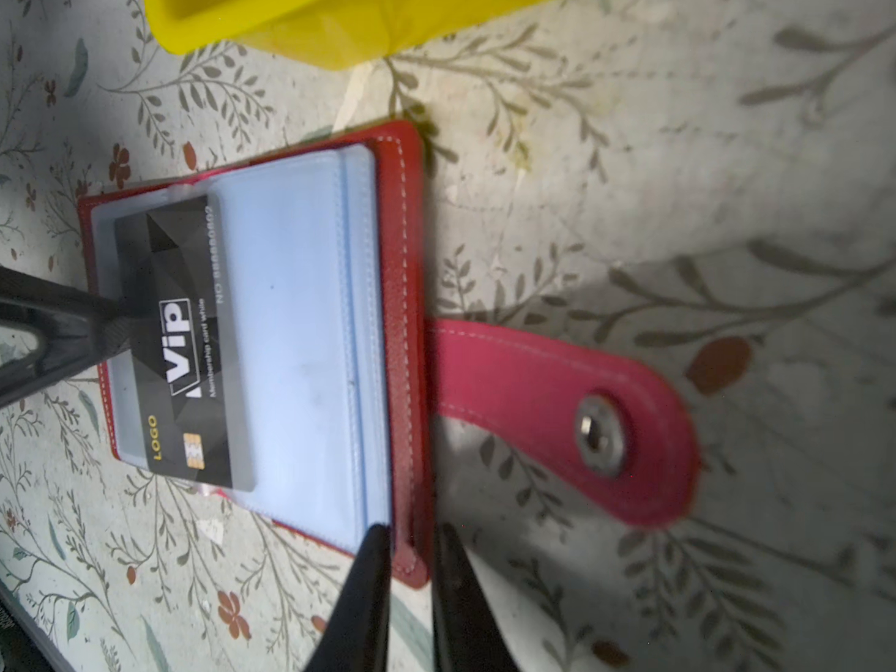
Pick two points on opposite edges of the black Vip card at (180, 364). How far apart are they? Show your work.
Actual size: about 8.4 cm
Endpoints: (165, 206), (191, 479)
Apparent size = sqrt((191 - 165)^2 + (479 - 206)^2) = 274 px
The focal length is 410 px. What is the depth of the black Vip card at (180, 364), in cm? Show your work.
Distance = focal length * actual size / apparent size = 410 * 8.4 / 274 = 12.6 cm
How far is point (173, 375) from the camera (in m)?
0.136
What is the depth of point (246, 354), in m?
0.117
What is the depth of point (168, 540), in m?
0.173
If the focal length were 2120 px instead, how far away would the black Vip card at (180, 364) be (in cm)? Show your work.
Distance = focal length * actual size / apparent size = 2120 * 8.4 / 274 = 65.0 cm
